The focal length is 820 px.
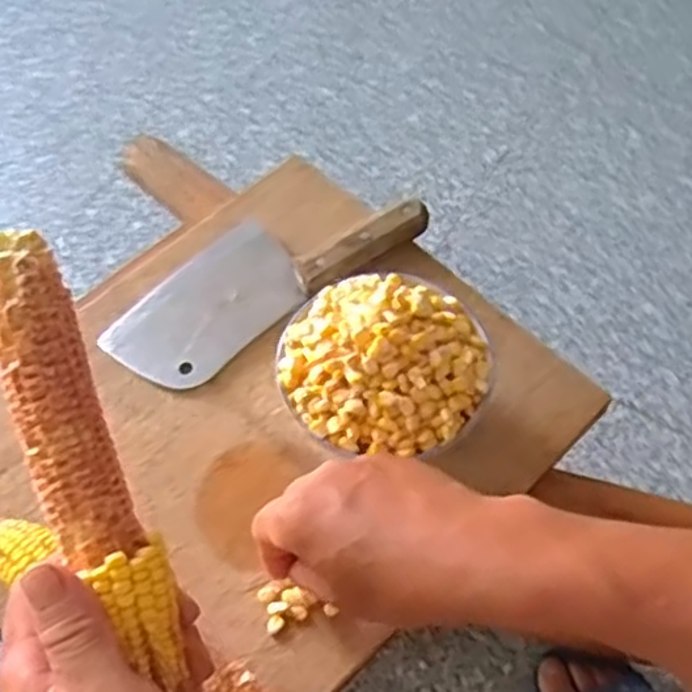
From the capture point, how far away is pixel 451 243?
102.3 centimetres

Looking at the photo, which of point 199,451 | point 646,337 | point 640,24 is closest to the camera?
point 199,451

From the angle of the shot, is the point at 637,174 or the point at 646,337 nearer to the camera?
the point at 646,337

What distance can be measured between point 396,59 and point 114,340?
797mm

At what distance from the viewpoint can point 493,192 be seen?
1057mm

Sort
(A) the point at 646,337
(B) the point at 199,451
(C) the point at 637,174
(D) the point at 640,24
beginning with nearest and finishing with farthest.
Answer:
(B) the point at 199,451, (A) the point at 646,337, (C) the point at 637,174, (D) the point at 640,24

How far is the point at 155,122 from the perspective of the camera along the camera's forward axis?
3.719 feet

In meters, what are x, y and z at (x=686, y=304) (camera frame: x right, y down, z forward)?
(0.404, -0.049, 0.978)

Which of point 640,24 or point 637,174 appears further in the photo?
point 640,24

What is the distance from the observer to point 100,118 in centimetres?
114.2

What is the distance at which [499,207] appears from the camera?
1.04 m

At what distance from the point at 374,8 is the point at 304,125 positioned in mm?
247

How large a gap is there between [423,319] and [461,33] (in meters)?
0.87

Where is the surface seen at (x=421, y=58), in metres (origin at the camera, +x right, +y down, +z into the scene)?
(0.108, -0.414, 1.182)

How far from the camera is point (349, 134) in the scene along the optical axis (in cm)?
111.7

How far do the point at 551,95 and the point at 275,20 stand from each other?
1.390ft

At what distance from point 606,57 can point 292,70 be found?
17.47 inches

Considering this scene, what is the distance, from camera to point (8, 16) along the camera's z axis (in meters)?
1.24

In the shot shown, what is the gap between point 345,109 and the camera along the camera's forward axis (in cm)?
114.0

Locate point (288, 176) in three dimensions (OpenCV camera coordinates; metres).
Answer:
(-0.042, -0.124, 0.600)

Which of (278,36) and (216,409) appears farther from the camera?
(278,36)

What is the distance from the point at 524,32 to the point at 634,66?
163mm

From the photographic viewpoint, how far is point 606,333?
37.85 inches
